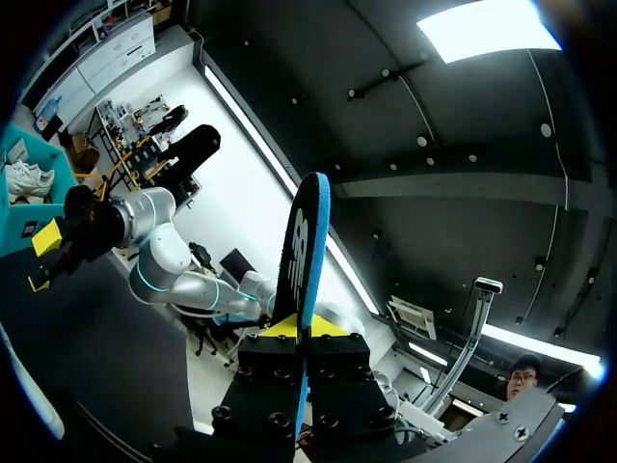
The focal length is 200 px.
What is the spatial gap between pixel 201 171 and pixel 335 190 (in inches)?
85.11

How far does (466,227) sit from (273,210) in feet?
9.456

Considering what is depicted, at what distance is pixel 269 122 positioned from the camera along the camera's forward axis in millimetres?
2737

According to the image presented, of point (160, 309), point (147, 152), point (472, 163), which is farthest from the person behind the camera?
point (147, 152)

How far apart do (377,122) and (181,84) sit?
3.214 m

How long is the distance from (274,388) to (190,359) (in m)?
2.390

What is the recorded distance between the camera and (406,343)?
14.413 ft

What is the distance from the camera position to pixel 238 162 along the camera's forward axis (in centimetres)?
296.3

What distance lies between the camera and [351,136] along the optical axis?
2.557 metres

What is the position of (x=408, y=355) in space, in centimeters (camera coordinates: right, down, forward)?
(298.7, 349.3, 472.0)

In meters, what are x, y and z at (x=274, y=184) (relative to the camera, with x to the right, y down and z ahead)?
(-0.544, -0.871, 3.311)

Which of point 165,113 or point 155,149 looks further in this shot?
point 165,113

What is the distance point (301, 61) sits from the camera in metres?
2.098

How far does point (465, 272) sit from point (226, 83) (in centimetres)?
450.1

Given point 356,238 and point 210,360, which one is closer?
point 210,360

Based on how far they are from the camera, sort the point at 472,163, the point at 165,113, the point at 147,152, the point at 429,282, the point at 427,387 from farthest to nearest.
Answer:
the point at 427,387
the point at 429,282
the point at 165,113
the point at 147,152
the point at 472,163

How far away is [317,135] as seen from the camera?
3.090 metres

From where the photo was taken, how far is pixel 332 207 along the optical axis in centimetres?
336.6

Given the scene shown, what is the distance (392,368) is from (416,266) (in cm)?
381.5

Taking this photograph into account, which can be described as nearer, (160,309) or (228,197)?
(160,309)

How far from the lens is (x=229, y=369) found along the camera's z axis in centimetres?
217.4

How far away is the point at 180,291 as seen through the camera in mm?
361

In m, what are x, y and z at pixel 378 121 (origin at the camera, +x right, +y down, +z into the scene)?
(0.854, -1.379, 2.044)
